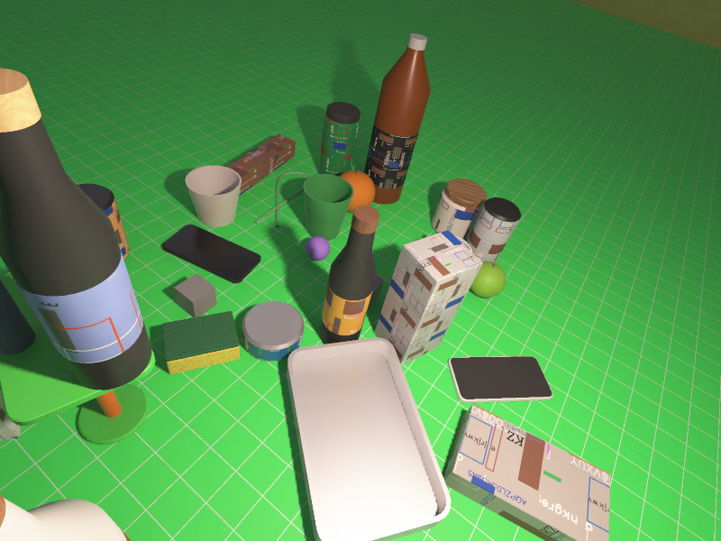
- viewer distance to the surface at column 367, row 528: 456 millimetres
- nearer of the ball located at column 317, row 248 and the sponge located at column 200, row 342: the sponge
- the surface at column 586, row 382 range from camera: 648 millimetres
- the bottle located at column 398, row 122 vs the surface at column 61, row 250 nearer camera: the surface at column 61, row 250
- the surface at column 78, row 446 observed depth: 467 millimetres
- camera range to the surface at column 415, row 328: 544 millimetres
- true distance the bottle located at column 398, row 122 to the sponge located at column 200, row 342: 498 millimetres
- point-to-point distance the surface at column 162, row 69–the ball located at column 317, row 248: 815 millimetres
